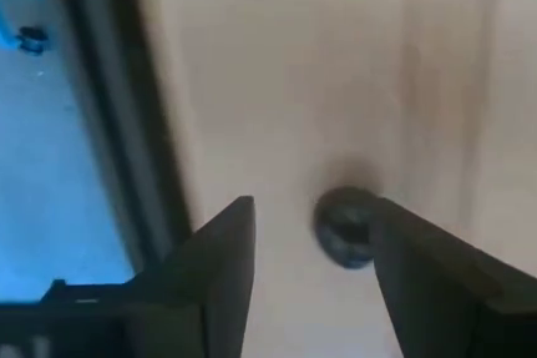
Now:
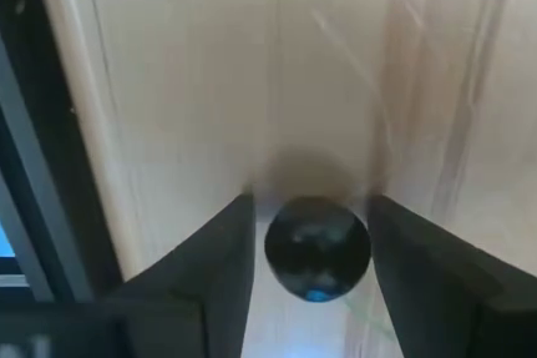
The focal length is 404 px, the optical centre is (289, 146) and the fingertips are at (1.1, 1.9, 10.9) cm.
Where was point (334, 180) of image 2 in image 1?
[372, 176]
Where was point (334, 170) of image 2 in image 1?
[371, 168]
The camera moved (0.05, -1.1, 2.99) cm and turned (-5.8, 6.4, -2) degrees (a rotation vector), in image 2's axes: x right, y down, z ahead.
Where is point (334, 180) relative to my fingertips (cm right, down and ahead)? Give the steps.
Match in image 1: (372, 176)
Lens distortion: small
Without the rotation = (372, 176) rotated by (5.8, -6.4, 2) degrees = (325, 137)
Shift in y = 137 - 180 = -43 px
Pixels from centre = 137 - 146 = -9 px
Depth = (focal length * move down - pixels from centre * move ahead) / shift = (404 * (-1.1) - (-9) * 2.99) / (-43) = (-444.4 - (-26.91)) / (-43) = -417.49 / (-43) = 9.7 cm
Right of the camera = (x - centre x) * depth / focal length = (334 - 289) * 9.7 / 404 = 1.1 cm
Down from the camera = (y - centre y) * depth / focal length = (180 - 146) * 9.7 / 404 = 0.8 cm
From the fingertips = (right, down, depth) - fingertips = (1.1, 0.8, 9.7) - (1.1, 1.9, 10.9) = (0.0, -1.1, -1.2) cm
If I closed now, would that point be between the fingertips? maybe
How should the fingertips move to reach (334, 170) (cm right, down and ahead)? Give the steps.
Match in image 1: (371, 168)
Lens distortion: small
Without the rotation = (371, 168) rotated by (5.8, -6.4, 2) degrees = (325, 129)
Shift in y = 129 - 170 = -41 px
Pixels from centre = 129 - 146 = -17 px
Depth = (focal length * move down - pixels from centre * move ahead) / shift = (404 * (-1.1) - (-17) * 2.99) / (-41) = (-444.4 - (-50.83)) / (-41) = -393.57 / (-41) = 9.6 cm
Right of the camera = (x - centre x) * depth / focal length = (334 - 289) * 9.6 / 404 = 1.1 cm
Down from the camera = (y - centre y) * depth / focal length = (170 - 146) * 9.6 / 404 = 0.6 cm
From the fingertips = (right, down, depth) - fingertips = (1.1, 0.6, 9.6) - (1.1, 1.9, 10.9) = (0.0, -1.3, -1.3) cm
If I closed now, would that point be between the fingertips? maybe
